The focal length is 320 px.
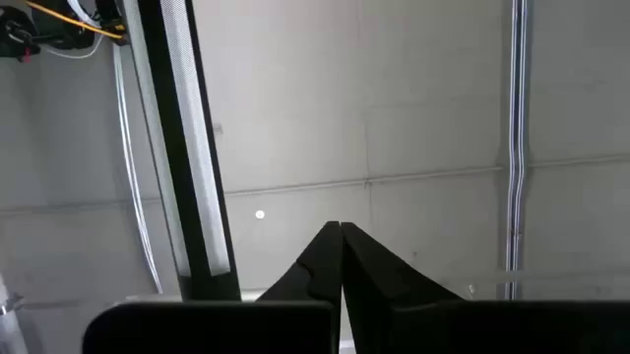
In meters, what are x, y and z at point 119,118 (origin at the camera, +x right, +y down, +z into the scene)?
(-0.343, -0.109, 0.564)

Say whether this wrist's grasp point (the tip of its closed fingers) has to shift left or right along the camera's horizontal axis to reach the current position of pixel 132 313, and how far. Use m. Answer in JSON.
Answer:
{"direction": "left", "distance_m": 0.030}

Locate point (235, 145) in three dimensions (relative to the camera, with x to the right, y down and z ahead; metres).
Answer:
(-0.138, -0.062, 0.576)

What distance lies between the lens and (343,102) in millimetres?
561

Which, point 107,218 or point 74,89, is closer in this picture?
point 74,89

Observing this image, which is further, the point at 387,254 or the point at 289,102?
the point at 289,102

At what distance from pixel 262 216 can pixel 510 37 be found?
1.762 feet

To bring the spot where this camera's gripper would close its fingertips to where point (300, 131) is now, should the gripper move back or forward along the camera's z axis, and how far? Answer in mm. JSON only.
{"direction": "forward", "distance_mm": 462}

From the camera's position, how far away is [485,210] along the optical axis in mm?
600

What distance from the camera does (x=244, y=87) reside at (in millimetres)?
557

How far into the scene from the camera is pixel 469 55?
54.6 cm

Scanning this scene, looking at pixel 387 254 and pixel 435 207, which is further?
pixel 435 207

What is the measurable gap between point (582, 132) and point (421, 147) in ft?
0.940

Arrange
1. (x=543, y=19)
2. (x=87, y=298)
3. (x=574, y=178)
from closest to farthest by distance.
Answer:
(x=543, y=19)
(x=574, y=178)
(x=87, y=298)

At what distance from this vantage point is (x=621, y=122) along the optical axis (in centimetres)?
56.0

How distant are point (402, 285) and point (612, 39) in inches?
28.63

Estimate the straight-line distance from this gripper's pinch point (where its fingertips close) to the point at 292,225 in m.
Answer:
0.503

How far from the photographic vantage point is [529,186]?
588 millimetres

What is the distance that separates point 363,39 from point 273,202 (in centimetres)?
32.8

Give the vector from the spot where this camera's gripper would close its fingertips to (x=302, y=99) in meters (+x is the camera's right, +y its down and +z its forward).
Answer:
(-0.027, -0.158, 0.451)

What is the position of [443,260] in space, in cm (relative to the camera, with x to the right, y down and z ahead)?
(25.5, 15.6, 61.7)

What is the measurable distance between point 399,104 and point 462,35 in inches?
6.09

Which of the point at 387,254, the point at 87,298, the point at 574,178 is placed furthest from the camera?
the point at 87,298

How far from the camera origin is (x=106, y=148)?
0.576m

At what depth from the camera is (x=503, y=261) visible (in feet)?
2.026

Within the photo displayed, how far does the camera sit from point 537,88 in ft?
1.809

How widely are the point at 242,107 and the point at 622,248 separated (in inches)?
30.19
